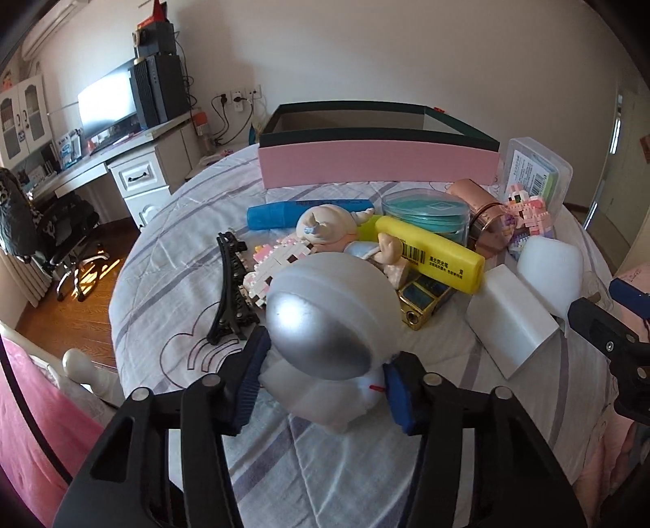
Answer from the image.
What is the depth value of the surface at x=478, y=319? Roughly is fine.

0.11 meters

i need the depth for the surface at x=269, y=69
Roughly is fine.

1.01 meters

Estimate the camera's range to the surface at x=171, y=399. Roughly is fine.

0.07 meters

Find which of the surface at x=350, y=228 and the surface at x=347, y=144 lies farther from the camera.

the surface at x=347, y=144

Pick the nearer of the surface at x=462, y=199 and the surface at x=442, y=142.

the surface at x=462, y=199

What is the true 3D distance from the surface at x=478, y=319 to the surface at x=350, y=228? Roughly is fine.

0.09 meters

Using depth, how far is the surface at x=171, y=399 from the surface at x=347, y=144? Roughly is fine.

0.24 meters

